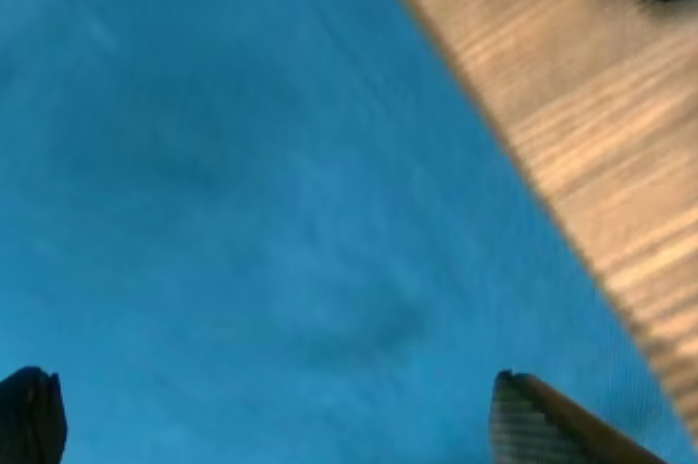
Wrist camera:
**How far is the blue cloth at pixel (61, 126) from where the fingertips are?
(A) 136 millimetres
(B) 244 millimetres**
A

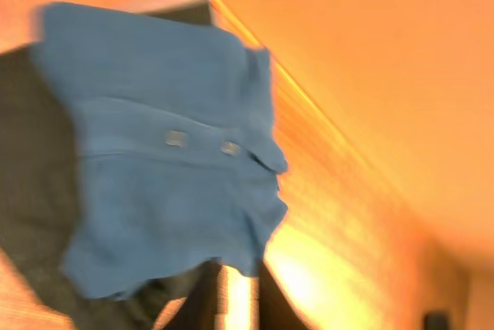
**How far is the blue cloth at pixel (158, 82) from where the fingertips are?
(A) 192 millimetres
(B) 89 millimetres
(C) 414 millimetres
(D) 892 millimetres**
A

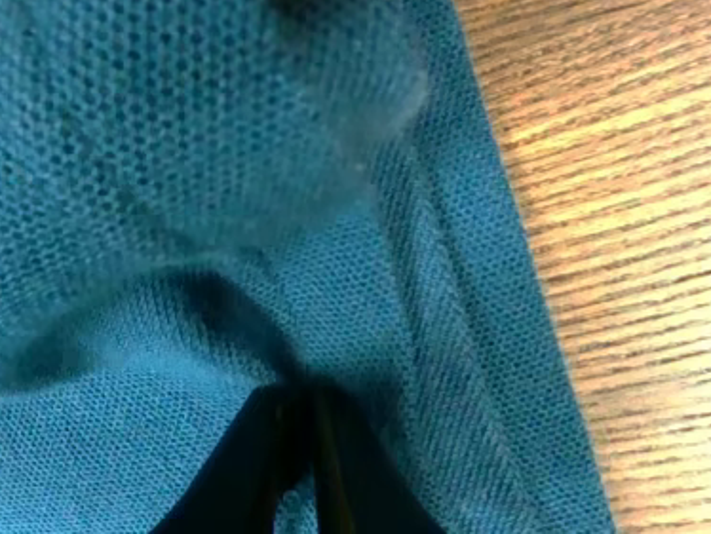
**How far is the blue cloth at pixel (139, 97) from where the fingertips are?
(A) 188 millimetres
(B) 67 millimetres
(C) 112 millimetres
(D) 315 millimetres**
B

